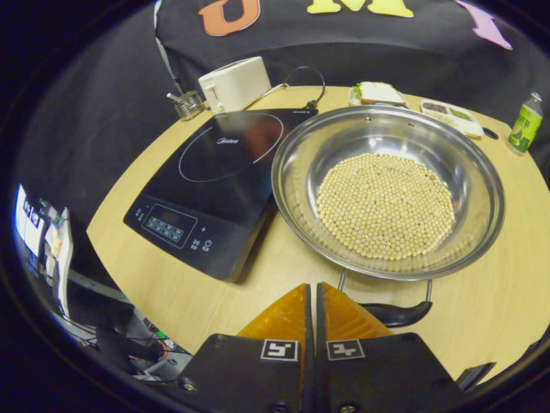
In the comparison between the point at (162, 229) and the point at (323, 137), the closer to the camera is the point at (162, 229).
Along the depth axis, the point at (370, 133) lies beyond the point at (327, 271) by 6.7 cm.
Seen from the camera, the point at (415, 70) lies at a depth of 39.5 cm.
Seen from the camera, the point at (239, 209) lies at a depth of 23.1 cm.
